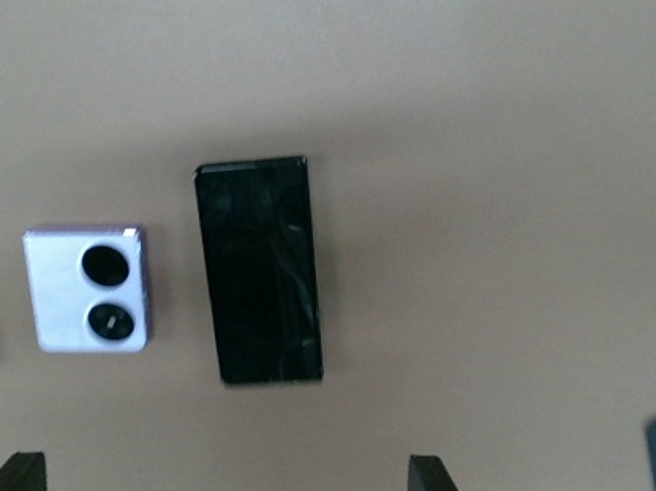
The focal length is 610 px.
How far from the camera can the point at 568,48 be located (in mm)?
379

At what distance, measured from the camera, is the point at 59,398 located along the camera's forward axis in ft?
1.417

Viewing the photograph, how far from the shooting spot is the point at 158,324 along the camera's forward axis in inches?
16.56

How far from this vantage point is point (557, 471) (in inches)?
18.91

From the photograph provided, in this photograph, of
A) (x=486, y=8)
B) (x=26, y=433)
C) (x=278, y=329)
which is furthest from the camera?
(x=26, y=433)

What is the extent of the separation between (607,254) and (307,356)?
0.211m

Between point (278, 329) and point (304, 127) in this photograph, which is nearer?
point (304, 127)

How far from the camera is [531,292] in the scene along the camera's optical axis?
431 mm

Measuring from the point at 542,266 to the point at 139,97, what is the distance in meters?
0.285

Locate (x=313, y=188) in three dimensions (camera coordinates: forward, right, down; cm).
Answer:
(39.7, -1.0, -3.7)

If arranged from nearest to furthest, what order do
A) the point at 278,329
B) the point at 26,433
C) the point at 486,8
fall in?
1. the point at 486,8
2. the point at 278,329
3. the point at 26,433

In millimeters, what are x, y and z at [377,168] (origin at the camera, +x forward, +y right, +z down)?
(395, 30, -49)

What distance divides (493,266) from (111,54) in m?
0.281

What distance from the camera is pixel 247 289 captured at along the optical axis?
0.397m

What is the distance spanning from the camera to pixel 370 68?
374mm

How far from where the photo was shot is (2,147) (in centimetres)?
37.0

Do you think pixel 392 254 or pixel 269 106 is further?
pixel 392 254

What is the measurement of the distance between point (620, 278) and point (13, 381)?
43.1cm

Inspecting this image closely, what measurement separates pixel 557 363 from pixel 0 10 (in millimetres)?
433

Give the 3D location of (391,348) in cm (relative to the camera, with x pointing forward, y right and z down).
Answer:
(43.8, 4.3, 7.2)

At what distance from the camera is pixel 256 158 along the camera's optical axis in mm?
385

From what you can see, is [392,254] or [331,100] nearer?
[331,100]

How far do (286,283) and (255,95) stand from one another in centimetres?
12.0
